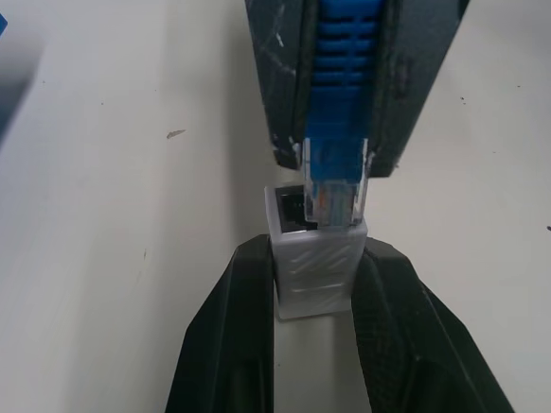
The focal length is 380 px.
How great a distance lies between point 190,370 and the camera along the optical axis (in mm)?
59

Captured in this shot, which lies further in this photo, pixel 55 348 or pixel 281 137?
pixel 55 348

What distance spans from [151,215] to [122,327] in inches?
1.37

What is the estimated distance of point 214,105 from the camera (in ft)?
0.451

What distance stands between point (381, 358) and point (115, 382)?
0.228ft

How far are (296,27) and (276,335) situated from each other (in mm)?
74

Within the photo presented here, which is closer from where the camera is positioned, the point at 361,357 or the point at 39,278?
the point at 361,357

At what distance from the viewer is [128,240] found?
0.114 m

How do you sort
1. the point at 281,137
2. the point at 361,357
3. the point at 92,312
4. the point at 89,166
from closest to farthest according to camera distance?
1. the point at 281,137
2. the point at 361,357
3. the point at 92,312
4. the point at 89,166

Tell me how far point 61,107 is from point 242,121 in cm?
7.1

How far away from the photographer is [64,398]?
95mm

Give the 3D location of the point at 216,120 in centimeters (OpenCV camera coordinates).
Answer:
(-2.1, -3.1, 13.4)

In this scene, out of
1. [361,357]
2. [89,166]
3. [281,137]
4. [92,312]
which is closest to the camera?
[281,137]

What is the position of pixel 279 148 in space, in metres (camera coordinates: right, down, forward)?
(0.001, -0.010, 0.062)

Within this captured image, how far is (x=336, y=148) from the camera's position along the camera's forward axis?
2.52 inches

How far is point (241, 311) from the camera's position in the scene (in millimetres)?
67

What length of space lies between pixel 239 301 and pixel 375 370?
3.0 centimetres

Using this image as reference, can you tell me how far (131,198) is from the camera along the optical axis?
121 millimetres

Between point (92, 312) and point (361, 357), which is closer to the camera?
point (361, 357)

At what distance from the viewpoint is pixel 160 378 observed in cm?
9.6

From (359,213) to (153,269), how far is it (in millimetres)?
66

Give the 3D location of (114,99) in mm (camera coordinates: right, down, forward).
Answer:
(-61, -41, 142)

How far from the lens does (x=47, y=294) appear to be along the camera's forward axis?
4.25 inches
